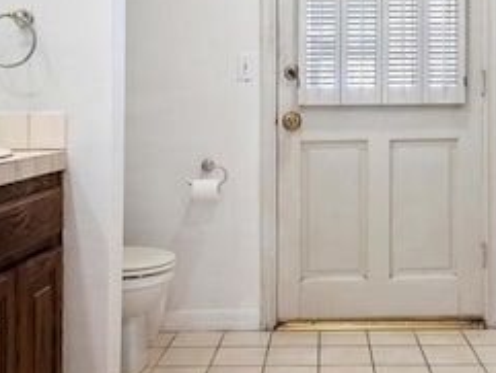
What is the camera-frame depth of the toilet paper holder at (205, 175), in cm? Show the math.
Edges: (214, 160), (193, 192)
Physical size across the view ≈ 15.8 cm
Size in the image = sqrt((214 - 193)^2 + (192 - 160)^2) = 38 px
Focal length ≈ 770 px
Depth = focal length * physical size / size in the image = 770 * 15.8 / 38 = 320.2 cm
